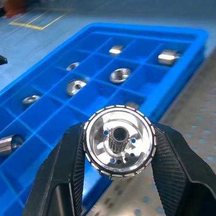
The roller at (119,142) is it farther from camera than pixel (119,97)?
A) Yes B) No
B)
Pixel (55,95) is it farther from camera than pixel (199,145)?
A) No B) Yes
B)
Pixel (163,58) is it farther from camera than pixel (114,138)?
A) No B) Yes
B)
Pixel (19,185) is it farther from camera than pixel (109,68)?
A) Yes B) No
B)
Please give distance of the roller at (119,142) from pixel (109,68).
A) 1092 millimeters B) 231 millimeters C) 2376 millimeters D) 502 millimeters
B)
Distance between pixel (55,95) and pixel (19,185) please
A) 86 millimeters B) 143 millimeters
B)
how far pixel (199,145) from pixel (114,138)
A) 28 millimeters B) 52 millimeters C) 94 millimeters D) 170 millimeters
D)
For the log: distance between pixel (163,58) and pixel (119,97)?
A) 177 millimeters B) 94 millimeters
B)
